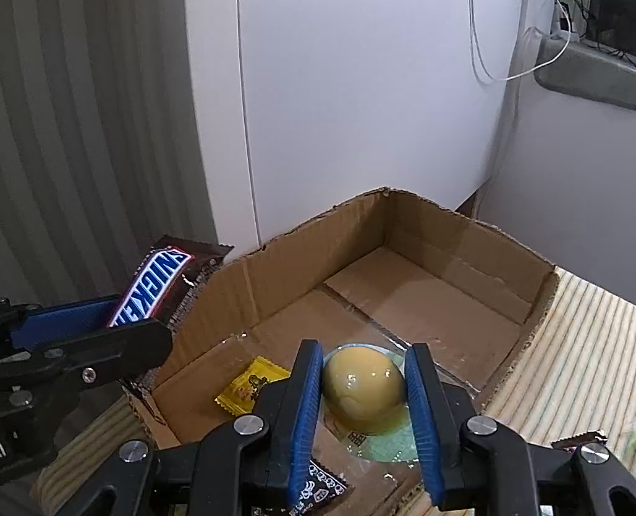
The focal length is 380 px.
The depth at the surface at column 288, row 145 is 28 centimeters.
The surface at column 198, row 258 is at a depth of 15 centimeters.
The distance separating the surface at column 208, row 34 and the surface at column 217, row 390 is roughly 22 centimeters.
The surface at column 427, row 71 is at a depth of 39 centimeters.
From the camera's viewpoint, the farther of the surface at column 320, row 86 and the surface at column 217, row 390 is the surface at column 320, row 86.
The depth of the surface at column 208, row 34 is 18 centimeters.
As far as I can tell, the surface at column 209, row 150 is 22 centimeters from the camera.
